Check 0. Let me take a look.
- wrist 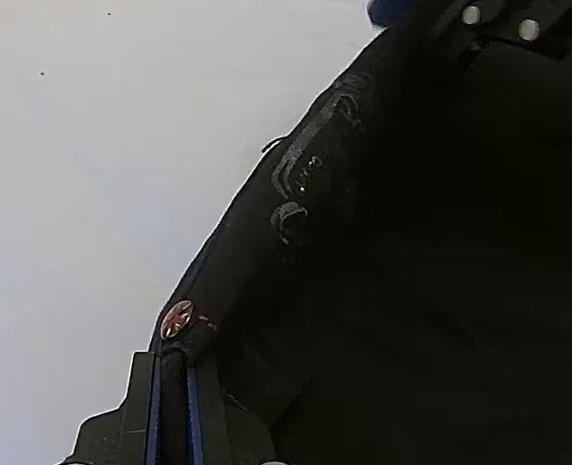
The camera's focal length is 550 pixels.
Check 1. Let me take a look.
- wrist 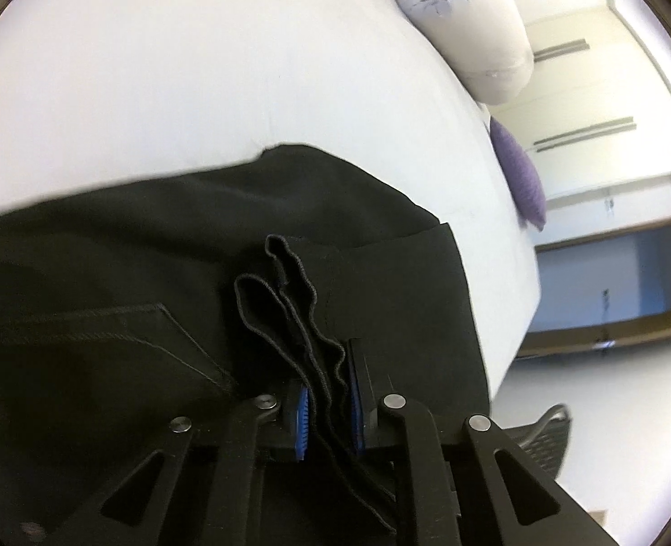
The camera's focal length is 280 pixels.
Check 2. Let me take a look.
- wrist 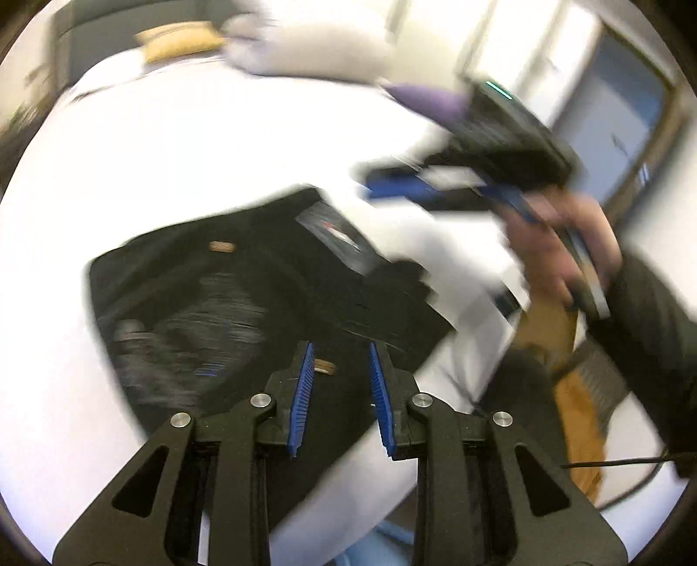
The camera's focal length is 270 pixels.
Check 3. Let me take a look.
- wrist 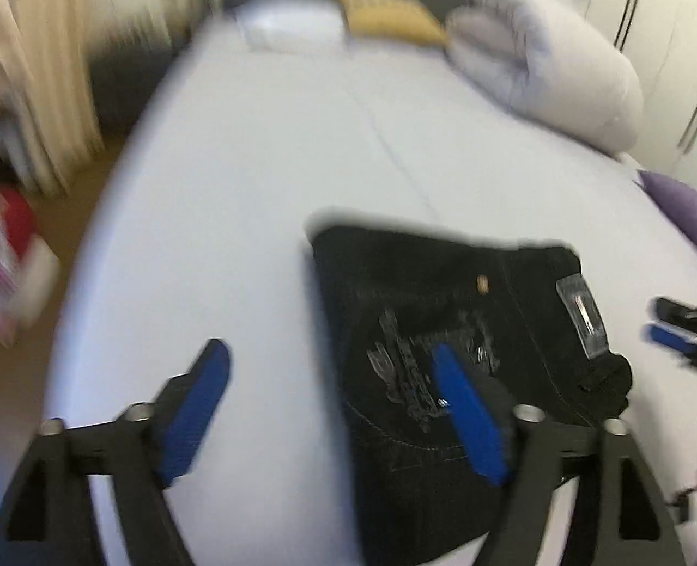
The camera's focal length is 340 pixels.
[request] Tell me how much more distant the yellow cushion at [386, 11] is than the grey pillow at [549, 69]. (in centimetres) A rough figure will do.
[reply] 35
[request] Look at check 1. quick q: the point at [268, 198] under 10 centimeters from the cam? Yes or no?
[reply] no
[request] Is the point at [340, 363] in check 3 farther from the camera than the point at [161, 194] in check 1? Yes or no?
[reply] yes
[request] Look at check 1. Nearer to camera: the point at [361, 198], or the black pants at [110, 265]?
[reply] black pants at [110, 265]
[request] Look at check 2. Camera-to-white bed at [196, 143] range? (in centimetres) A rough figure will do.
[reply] 37
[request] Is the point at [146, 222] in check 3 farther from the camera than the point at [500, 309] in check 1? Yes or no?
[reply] no
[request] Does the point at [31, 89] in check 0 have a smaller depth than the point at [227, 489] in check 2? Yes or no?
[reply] no
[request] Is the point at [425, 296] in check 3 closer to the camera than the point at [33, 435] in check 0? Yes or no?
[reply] no
